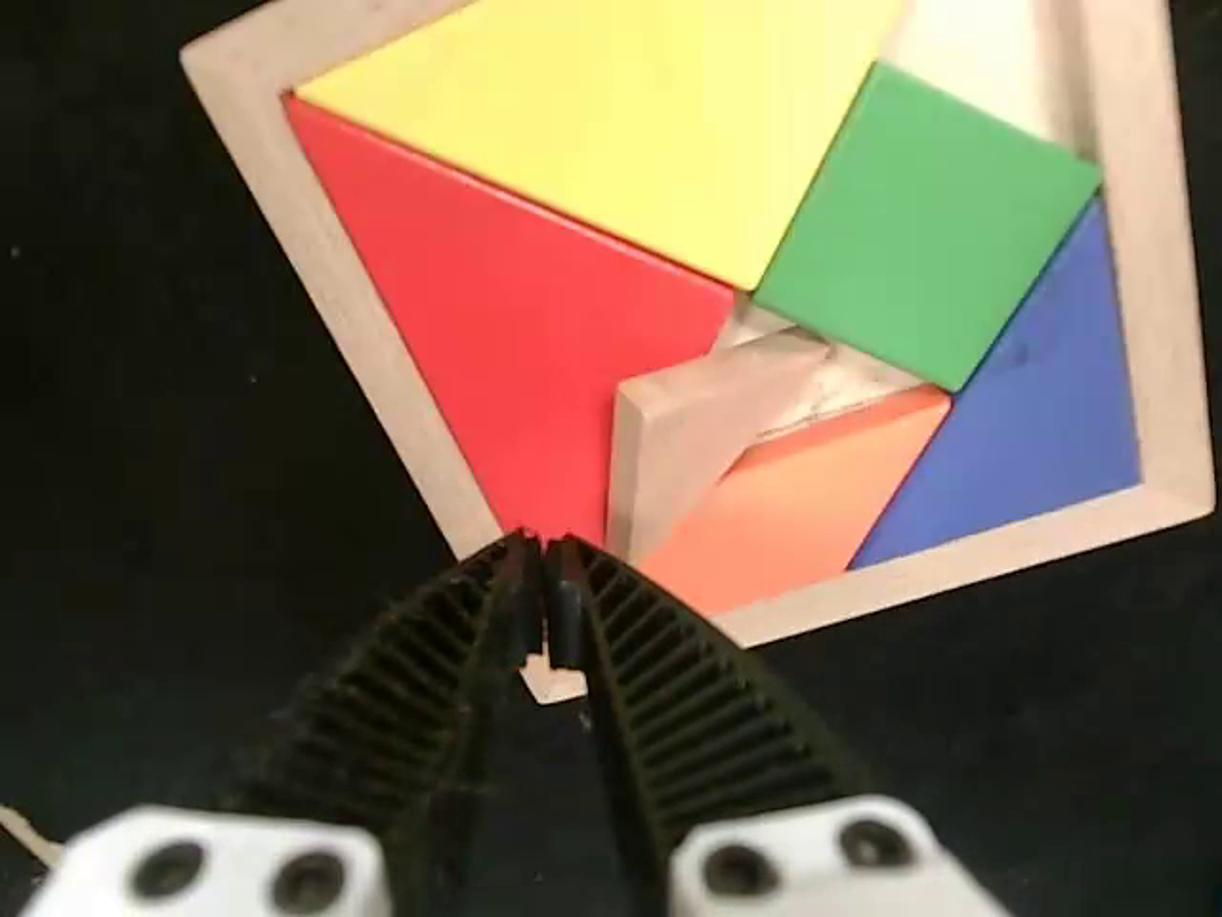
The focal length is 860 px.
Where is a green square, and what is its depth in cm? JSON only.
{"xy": [925, 218], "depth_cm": 12.2}
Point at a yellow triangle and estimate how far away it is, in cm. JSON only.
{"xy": [631, 113], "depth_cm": 11.7}
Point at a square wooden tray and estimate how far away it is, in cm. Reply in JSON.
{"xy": [396, 405], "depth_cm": 13.7}
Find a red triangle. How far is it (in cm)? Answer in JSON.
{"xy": [506, 335], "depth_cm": 13.0}
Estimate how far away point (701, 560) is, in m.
0.14
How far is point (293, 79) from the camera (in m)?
0.12
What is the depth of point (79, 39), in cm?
12.1
